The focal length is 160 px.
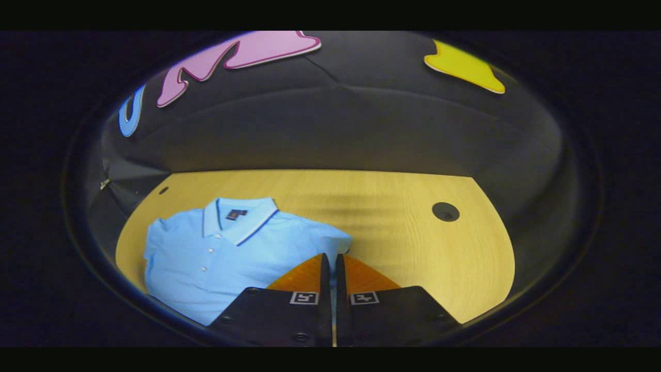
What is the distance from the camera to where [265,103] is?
0.20 m

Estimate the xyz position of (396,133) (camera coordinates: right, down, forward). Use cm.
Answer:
(12.5, -14.0, 25.3)

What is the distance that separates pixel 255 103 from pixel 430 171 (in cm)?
42.1

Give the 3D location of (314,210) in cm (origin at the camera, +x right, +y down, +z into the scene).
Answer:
(-2.8, 2.2, 26.2)

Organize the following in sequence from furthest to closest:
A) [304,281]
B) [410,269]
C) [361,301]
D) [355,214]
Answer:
[355,214], [410,269], [304,281], [361,301]

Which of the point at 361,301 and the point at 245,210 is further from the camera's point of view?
the point at 245,210

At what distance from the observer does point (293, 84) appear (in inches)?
6.76

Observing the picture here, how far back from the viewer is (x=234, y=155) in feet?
1.06

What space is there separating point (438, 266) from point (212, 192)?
0.49 metres

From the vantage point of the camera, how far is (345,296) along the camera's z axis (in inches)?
2.83

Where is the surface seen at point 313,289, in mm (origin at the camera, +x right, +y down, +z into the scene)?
(-11, 64, 80)

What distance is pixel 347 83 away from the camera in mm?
171

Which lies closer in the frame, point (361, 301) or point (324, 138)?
point (361, 301)

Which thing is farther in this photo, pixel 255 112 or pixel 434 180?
pixel 434 180

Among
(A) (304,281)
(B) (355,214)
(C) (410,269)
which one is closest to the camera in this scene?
(A) (304,281)

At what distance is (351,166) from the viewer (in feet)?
1.13

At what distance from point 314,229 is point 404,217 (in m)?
0.15

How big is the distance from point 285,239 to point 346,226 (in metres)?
0.10

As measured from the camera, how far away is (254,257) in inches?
7.33

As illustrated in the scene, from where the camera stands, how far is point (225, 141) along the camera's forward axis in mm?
275

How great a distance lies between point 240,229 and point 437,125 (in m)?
0.42

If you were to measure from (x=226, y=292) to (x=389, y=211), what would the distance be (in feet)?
0.99

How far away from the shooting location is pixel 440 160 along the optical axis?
0.948 ft
